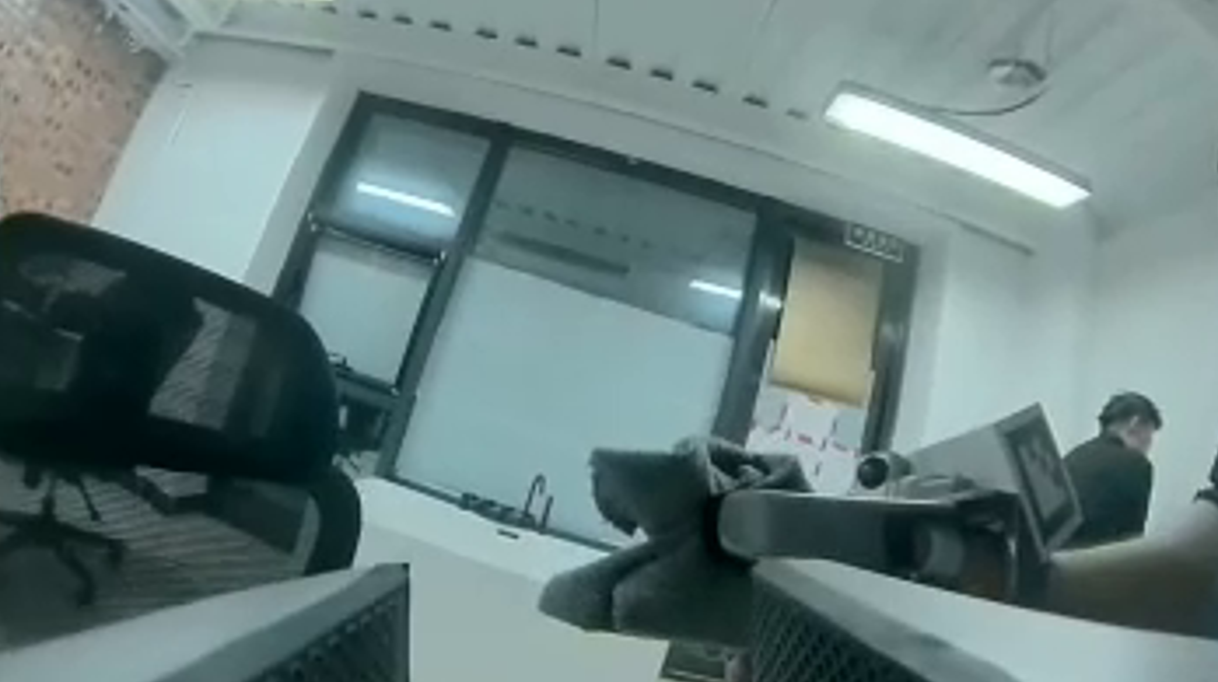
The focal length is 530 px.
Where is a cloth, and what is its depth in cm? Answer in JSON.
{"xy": [673, 589], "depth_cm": 16.3}
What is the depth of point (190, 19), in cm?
267.5
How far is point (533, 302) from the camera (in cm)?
298.2
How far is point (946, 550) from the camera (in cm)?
16.8
